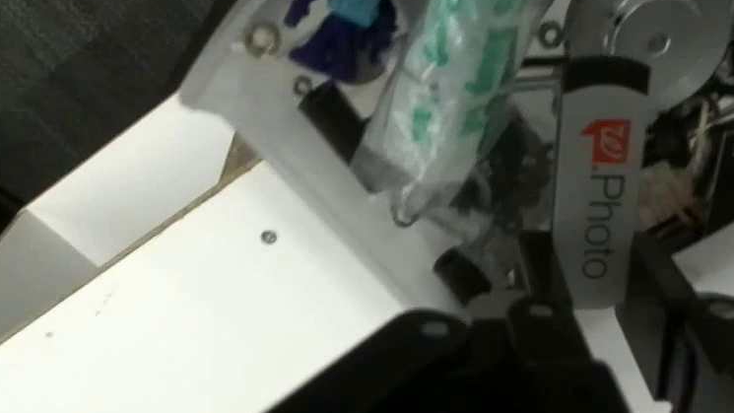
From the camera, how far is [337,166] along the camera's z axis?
21.3 centimetres

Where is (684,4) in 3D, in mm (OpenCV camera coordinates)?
(81, -52, 179)

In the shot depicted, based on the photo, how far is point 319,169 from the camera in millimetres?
209

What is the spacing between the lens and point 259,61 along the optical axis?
0.660 ft

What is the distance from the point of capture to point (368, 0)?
187 mm

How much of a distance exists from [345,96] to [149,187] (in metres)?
0.536

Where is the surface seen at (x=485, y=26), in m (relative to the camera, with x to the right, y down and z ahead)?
(0.026, -0.039, 0.156)

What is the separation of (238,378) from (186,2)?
0.876 m

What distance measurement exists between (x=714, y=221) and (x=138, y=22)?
1106 mm

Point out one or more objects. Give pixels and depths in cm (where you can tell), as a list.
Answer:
- grey stick (590, 237): 15.5 cm
- clear wrapper (465, 49)

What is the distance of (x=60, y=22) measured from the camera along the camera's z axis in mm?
1176

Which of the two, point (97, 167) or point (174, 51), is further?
point (174, 51)

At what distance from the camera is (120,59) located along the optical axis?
47.45 inches

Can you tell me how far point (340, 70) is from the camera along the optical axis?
199 millimetres

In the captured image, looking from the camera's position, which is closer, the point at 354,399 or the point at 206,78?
the point at 354,399

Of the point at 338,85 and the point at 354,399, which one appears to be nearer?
the point at 354,399

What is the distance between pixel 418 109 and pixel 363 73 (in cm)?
3.3

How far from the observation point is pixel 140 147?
27.02 inches
